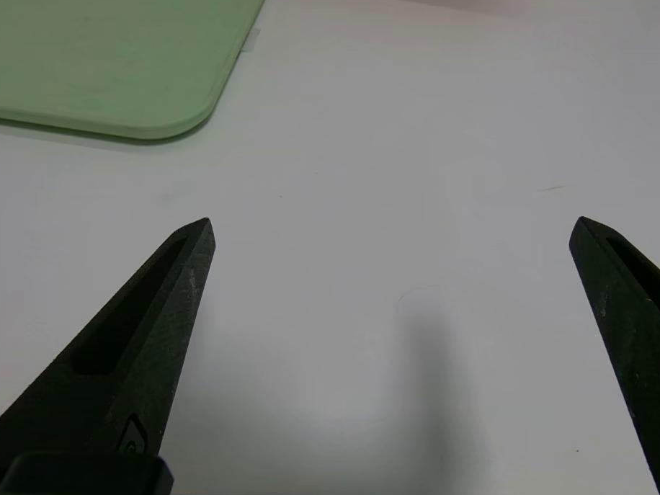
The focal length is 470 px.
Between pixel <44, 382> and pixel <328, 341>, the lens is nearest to pixel <44, 382>.
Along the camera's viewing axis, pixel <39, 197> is 22.2 cm out.
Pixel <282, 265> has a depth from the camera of 21.0 cm.
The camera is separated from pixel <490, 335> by 19.6 cm.
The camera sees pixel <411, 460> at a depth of 16.3 cm.
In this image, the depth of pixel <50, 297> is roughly 19.1 cm.
